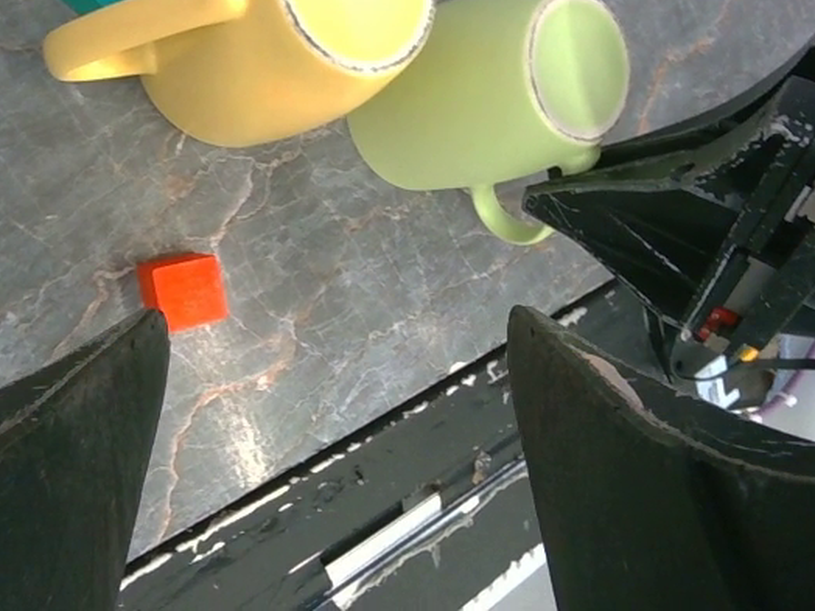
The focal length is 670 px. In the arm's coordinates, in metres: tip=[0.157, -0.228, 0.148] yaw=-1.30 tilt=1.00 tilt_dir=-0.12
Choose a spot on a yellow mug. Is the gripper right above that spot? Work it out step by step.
Yellow mug: at (280, 24)
Going straight down, the gripper lands at: (178, 292)
Offset right in the picture ~ 0.005 m
Offset up in the picture ~ 0.078 m
Picture right, in the arm's axes = (cos(yaw), sin(yaw)) = (cos(-1.30), sin(-1.30)) = (0.267, -0.964)
Picture up, in the arm's axes = (-sin(yaw), cos(yaw)) = (0.964, 0.267)
Move = offset right * picture right + offset up * picture up = 0.005 * (0.267, -0.964) + 0.078 * (0.964, 0.267) = (0.077, 0.016) m
Goal = tip + move = (0.157, -0.228) + (0.077, 0.016) = (0.234, -0.212) m
Length of the move = sqrt(0.077**2 + 0.016**2) = 0.079 m
Lined up (within 0.02 m)? 0.079 >= 0.02, so no
